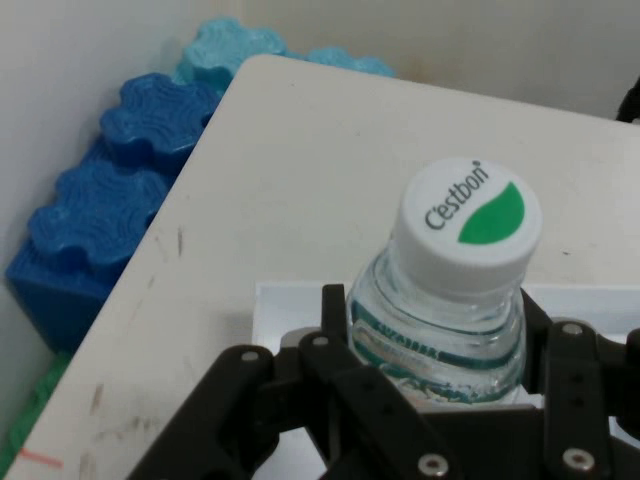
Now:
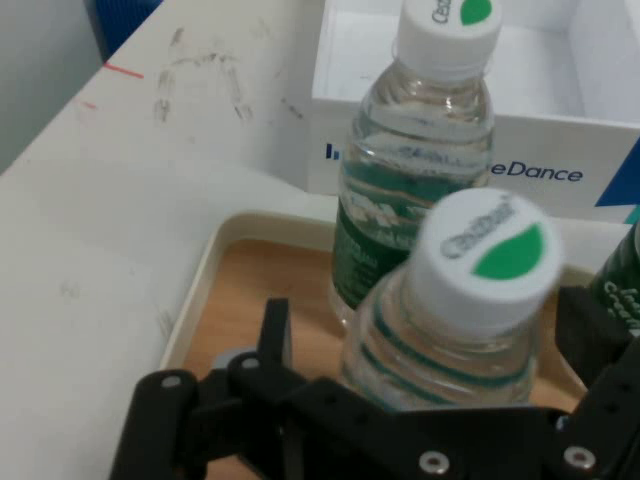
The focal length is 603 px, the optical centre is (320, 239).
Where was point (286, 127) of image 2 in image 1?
out of view
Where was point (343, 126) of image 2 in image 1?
out of view
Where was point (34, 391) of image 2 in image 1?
out of view
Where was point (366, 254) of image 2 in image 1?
out of view
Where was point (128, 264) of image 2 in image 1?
out of view
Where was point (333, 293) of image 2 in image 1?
out of view
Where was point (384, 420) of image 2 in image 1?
on the gripper
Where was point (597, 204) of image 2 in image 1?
out of view
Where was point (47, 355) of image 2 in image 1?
out of view
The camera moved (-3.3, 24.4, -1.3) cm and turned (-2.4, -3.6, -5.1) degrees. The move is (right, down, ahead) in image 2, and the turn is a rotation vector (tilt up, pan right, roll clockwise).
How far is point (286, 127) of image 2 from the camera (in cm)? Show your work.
Match in image 1: out of view, so can't triangulate
Depth by eye ≈ 42.2 cm
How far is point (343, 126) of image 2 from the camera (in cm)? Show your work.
Match in image 1: out of view, so can't triangulate
Depth by eye ≈ 33.8 cm
